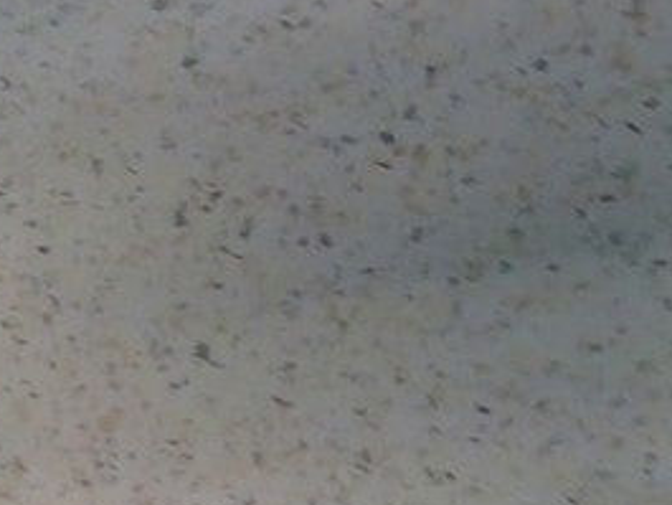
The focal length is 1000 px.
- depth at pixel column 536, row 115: 0.21 meters
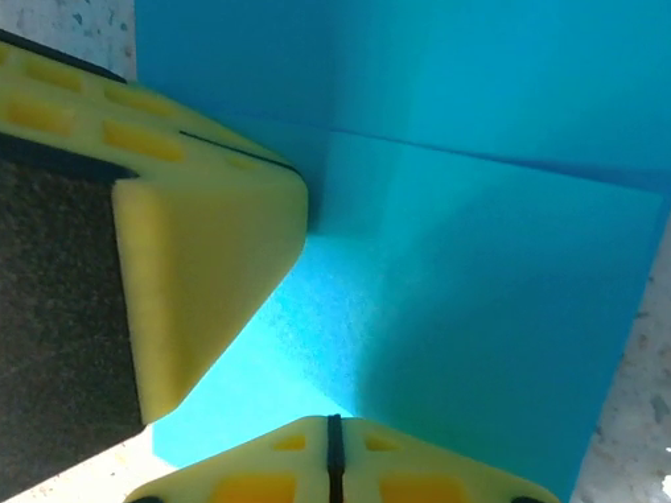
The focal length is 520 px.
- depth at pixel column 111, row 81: 0.08 meters
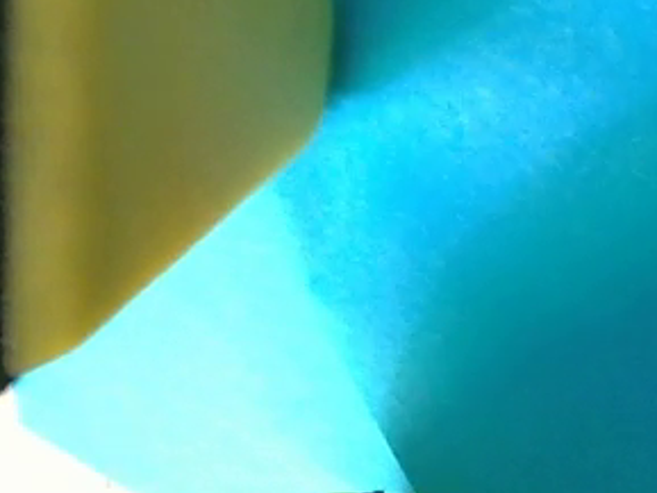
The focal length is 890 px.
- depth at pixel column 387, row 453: 0.10 meters
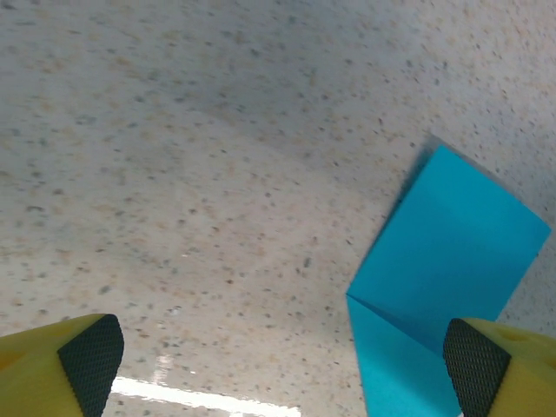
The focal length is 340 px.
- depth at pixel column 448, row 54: 0.20 meters
